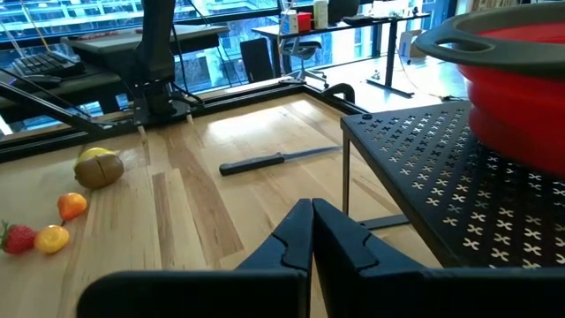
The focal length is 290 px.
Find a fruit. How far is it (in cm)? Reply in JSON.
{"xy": [51, 238], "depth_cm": 33.0}
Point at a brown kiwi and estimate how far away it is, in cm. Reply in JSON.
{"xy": [99, 170], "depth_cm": 43.9}
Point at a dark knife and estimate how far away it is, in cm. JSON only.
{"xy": [258, 162], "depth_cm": 46.6}
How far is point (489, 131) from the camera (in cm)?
18.0
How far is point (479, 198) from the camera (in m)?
0.156
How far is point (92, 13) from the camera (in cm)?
304.5
